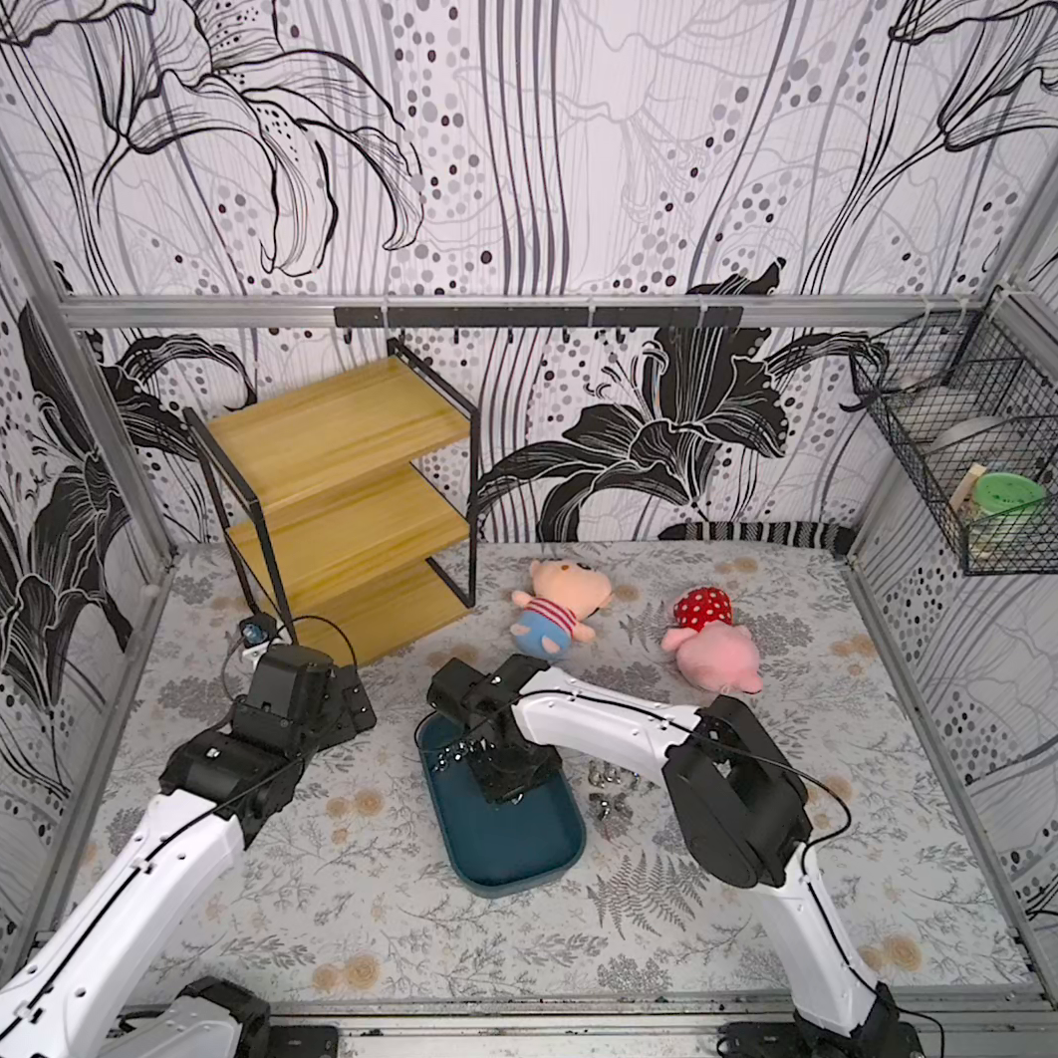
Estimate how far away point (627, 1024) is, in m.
0.793
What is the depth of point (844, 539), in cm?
124.6
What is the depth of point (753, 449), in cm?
113.8
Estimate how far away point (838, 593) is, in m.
1.173
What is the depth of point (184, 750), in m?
0.547
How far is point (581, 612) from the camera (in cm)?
108.8
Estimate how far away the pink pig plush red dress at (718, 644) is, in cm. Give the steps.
Opposite edges: (674, 600), (763, 688)
Actual size ≈ 18.3 cm
Apparent size = √((763 − 674)² + (688 − 600)²) = 125 px
Focal length ≈ 730 px
Depth = focal length × actual size ÷ apparent size = 730 × 18.3 ÷ 125 = 106.9 cm
